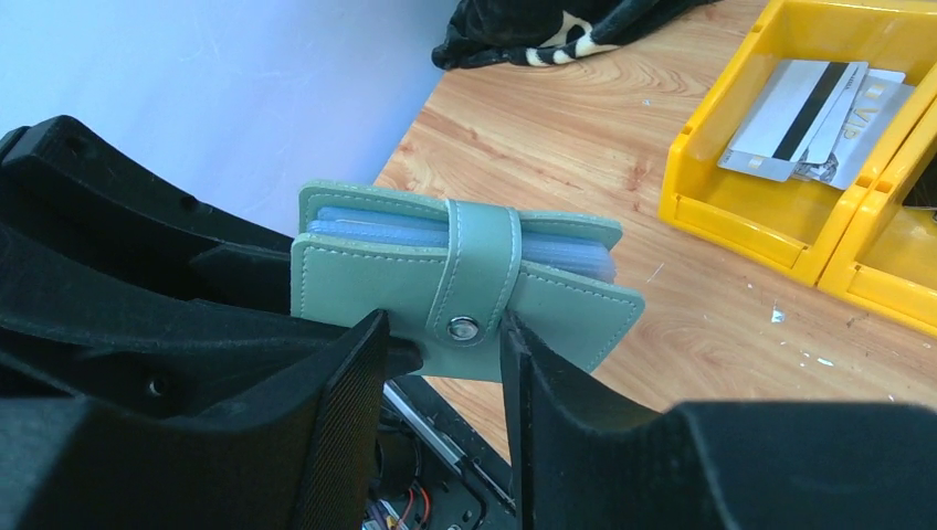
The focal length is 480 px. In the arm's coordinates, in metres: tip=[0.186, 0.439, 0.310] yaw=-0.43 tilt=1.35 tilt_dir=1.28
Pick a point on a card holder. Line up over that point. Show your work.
Card holder: pixel (443, 289)
Going straight down, the gripper lands at: (454, 328)
Offset right in the picture ≈ 0.010 m (measured parallel to the ground, though from here the point appears left of the landing spot)
Offset up in the picture ≈ 0.005 m
Picture right, in the arm's axes = (cos(yaw), sin(yaw)) = (cos(-0.43), sin(-0.43)) = (0.909, -0.417)
Picture up, in the arm's axes = (-sin(yaw), cos(yaw)) = (0.417, 0.909)
Move = offset right * picture right + offset up * picture up = 0.010 * (0.909, -0.417) + 0.005 * (0.417, 0.909) = (0.011, 0.000) m
New position = tip + move = (0.186, 0.439) + (0.011, 0.000) = (0.197, 0.439) m
Length of the move = sqrt(0.011^2 + 0.000^2) = 0.011 m
Lined up before moving (within 0.02 m)? 0.011 < 0.02, so yes
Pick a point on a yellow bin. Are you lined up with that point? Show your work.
Yellow bin: pixel (880, 275)
Going straight down, the gripper lands at: (454, 328)
Offset right in the picture ≈ 0.153 m
Offset up in the picture ≈ 0.069 m
Picture right, in the arm's axes = (cos(yaw), sin(yaw)) = (cos(-0.43), sin(-0.43)) = (0.909, -0.417)
Picture up, in the arm's axes = (-sin(yaw), cos(yaw)) = (0.417, 0.909)
Move = offset right * picture right + offset up * picture up = 0.153 * (0.909, -0.417) + 0.069 * (0.417, 0.909) = (0.168, -0.001) m
New position = tip + move = (0.186, 0.439) + (0.168, -0.001) = (0.354, 0.438) m
Length of the move = sqrt(0.168^2 + (-0.001)^2) = 0.168 m
Lined up (within 0.02 m)? 0.168 >= 0.02, so no
